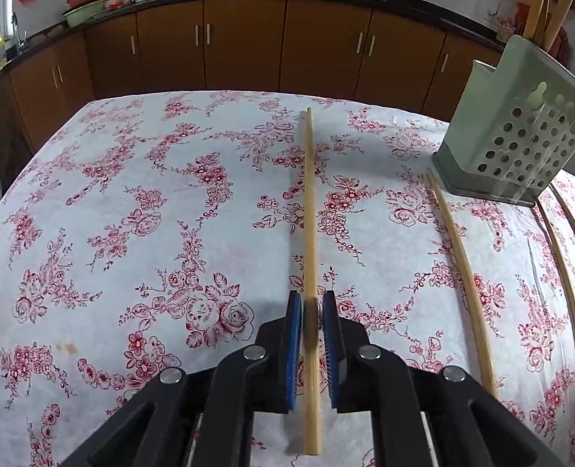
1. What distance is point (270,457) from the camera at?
8.6 centimeters
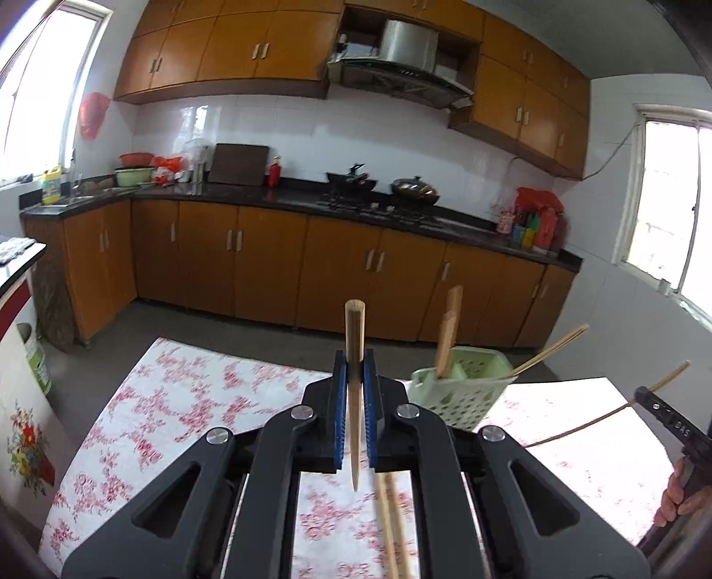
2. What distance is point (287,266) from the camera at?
145.8 centimeters
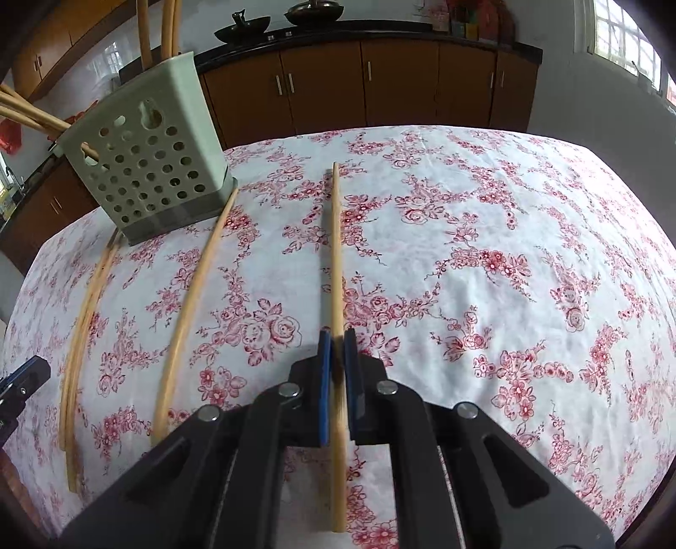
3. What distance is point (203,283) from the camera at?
16.7 centimeters
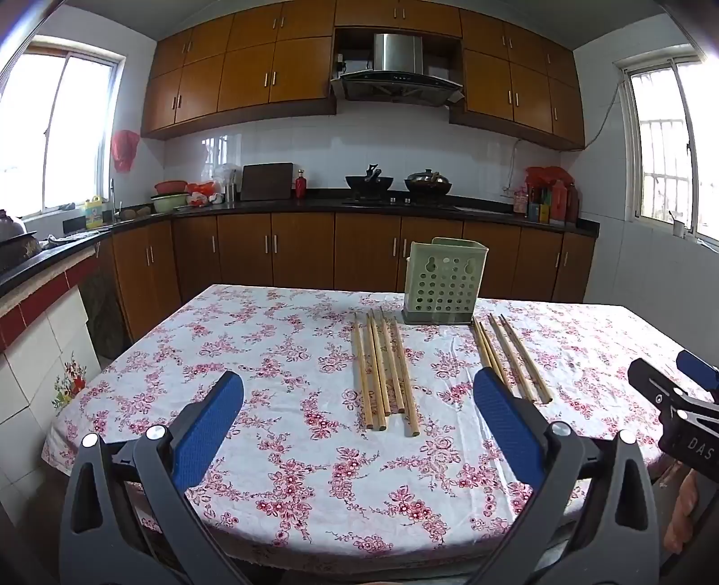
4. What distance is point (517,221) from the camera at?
155.0 centimeters
